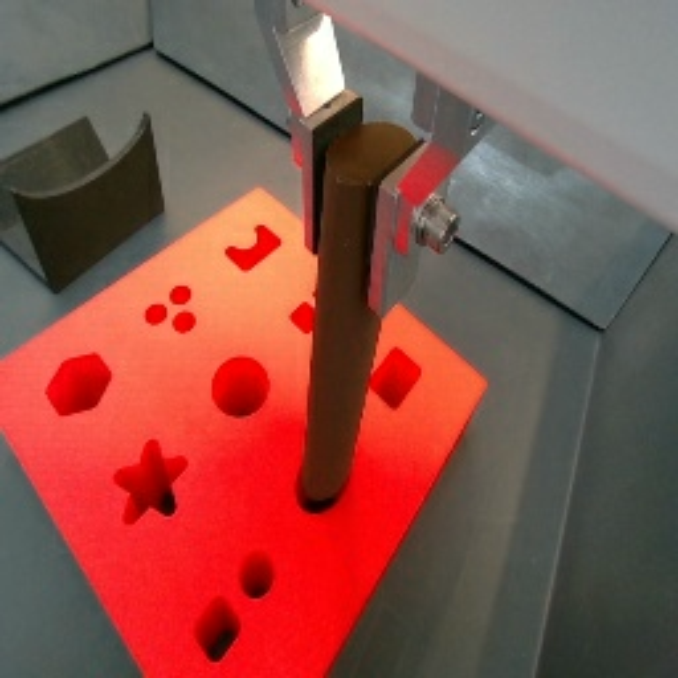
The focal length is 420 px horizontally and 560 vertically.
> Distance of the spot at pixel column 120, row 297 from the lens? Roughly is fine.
Looking through the camera, the spot at pixel column 120, row 297 is about 284mm away.
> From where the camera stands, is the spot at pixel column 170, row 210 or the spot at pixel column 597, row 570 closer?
When the spot at pixel column 170, row 210 and the spot at pixel column 597, row 570 are compared by distance to the camera, the closer is the spot at pixel column 597, row 570.
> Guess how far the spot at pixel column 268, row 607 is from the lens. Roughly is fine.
The range from the camera to the spot at pixel column 268, row 607 is 199mm.
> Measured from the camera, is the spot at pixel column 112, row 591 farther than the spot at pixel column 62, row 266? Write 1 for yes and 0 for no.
0
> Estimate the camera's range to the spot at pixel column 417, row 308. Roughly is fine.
The camera sees the spot at pixel column 417, row 308 at a depth of 383mm.
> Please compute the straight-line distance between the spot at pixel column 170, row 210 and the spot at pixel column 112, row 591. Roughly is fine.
The estimated distance from the spot at pixel column 112, row 591 to the spot at pixel column 170, row 210 is 294mm.
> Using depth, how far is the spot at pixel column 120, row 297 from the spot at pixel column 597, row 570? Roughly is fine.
The spot at pixel column 120, row 297 and the spot at pixel column 597, row 570 sit about 332mm from each other.
